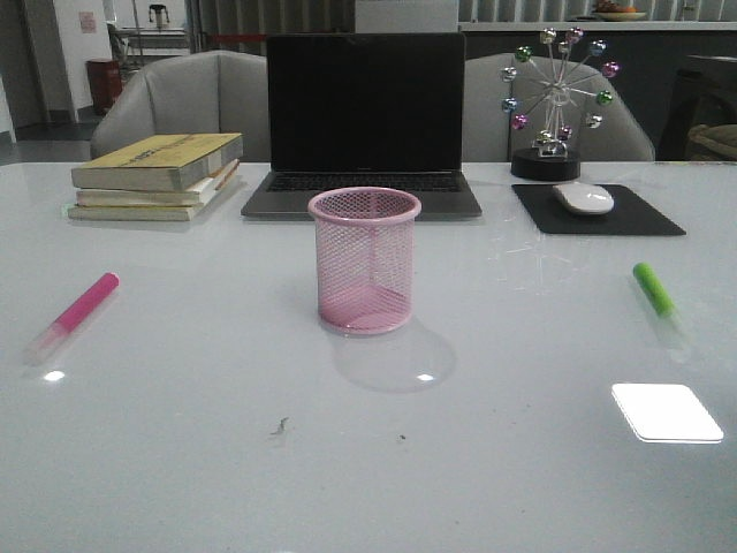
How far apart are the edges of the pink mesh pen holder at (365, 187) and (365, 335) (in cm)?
13.0
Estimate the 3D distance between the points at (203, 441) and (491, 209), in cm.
52.5
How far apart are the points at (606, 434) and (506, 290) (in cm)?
20.1
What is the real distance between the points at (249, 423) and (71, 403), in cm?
12.4
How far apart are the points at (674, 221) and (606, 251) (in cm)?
15.6
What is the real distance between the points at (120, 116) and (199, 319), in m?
0.854
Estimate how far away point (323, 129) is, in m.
0.884
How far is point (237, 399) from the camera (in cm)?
38.4
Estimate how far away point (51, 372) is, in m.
0.414
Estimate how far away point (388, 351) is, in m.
0.439
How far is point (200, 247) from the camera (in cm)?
64.0
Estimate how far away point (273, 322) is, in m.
0.484
